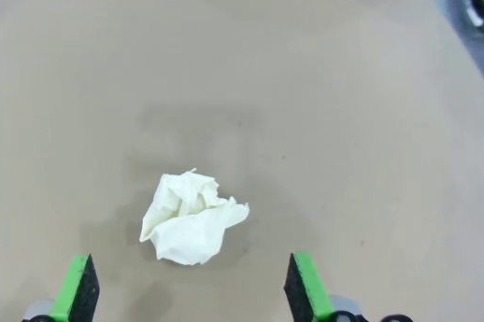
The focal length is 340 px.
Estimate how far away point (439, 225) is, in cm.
22.9
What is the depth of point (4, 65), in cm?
22.6
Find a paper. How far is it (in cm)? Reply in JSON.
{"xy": [188, 218], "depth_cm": 20.0}
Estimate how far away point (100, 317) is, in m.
0.225
